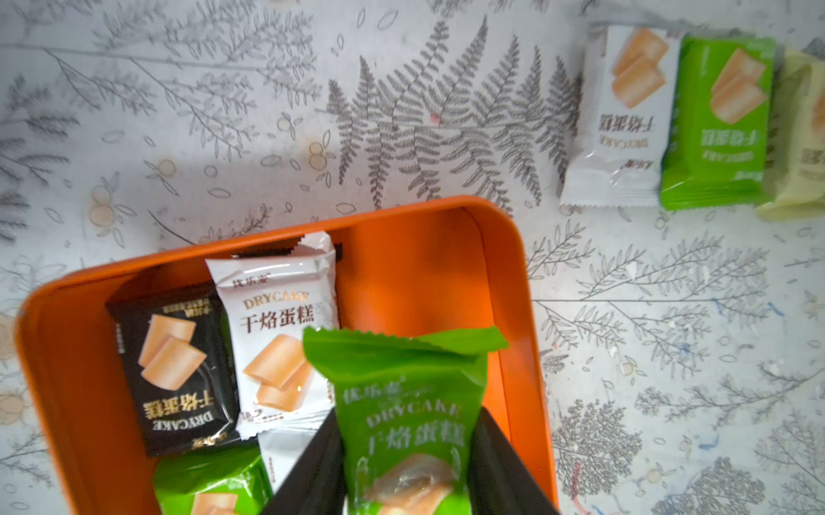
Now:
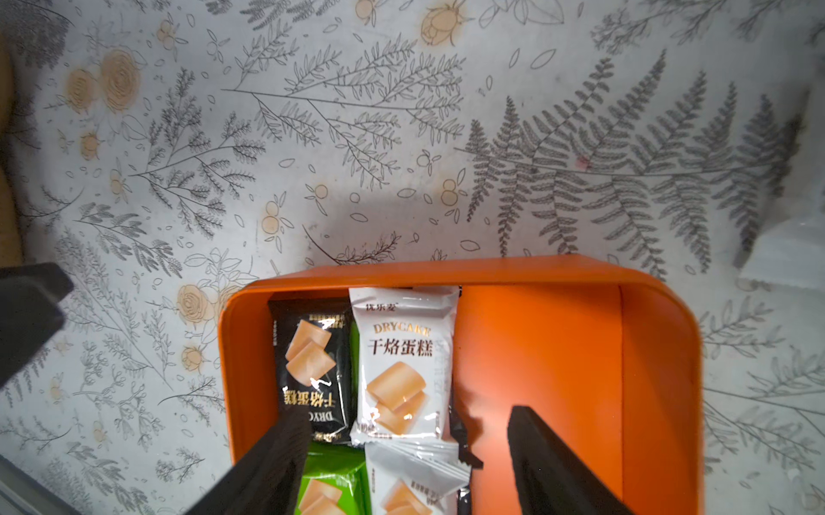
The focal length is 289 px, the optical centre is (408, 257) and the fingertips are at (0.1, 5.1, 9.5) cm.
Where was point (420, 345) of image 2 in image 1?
[300, 311]
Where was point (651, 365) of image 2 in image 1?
[503, 282]
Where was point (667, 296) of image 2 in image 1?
[495, 212]
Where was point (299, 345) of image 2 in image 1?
[156, 345]
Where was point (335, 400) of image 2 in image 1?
[212, 396]
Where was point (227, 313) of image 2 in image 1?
[27, 320]
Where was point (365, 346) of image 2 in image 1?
[236, 327]
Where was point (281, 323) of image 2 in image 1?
[127, 325]
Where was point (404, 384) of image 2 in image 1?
[288, 357]
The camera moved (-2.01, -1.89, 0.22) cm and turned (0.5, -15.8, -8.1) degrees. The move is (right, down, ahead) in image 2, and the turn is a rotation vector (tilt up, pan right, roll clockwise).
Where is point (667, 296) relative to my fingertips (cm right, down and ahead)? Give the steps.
Match in image 1: (495, 212)
Lens distortion: small
With the camera's turn undone = (495, 212) rotated by (-0.5, 15.8, 8.1) degrees = (599, 229)
Parallax in x = 599 - 667 = -68 px
Pixels from centre = 599 - 408 = 191 px
Depth = (focal length × move right - pixels from centre × move ahead) / parallax = (289 × (-2.01) - 191 × 0.22) / (-68) = (-580.89 - 42.02) / (-68) = -622.91 / (-68) = 9.2 cm
Right of the camera = (x - centre x) × depth / focal length = (667 - 408) × 9.2 / 289 = 8.2 cm
Down from the camera = (y - centre y) × depth / focal length = (296 - 257) × 9.2 / 289 = 1.2 cm
From the fingertips = (right, down, depth) - fingertips = (8.2, 1.2, 9.2) - (0.1, 5.1, 9.5) = (8.1, -3.9, -0.3) cm
Would the fingertips close on that exact spot? no
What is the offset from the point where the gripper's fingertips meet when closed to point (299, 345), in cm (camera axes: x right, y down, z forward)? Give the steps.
Match in image 1: (156, 345)
Lens distortion: small
With the camera's turn undone = (156, 345) rotated by (-0.5, 15.8, 8.1) degrees = (263, 307)
Parallax in y = 307 - 345 = -38 px
Pixels from centre = 307 - 257 = 50 px
Depth = (focal length × move down - pixels from centre × move ahead) / parallax = (289 × (-1.89) - 50 × 0.22) / (-38) = (-546.21 - 11) / (-38) = -557.21 / (-38) = 14.7 cm
Right of the camera ≈ -5.5 cm
Down from the camera ≈ 4.2 cm
From the fingertips = (right, down, depth) - fingertips = (-5.5, 4.2, 14.7) - (0.1, 5.1, 9.5) = (-5.6, -0.9, 5.2) cm
Would the fingertips close on that exact spot? no
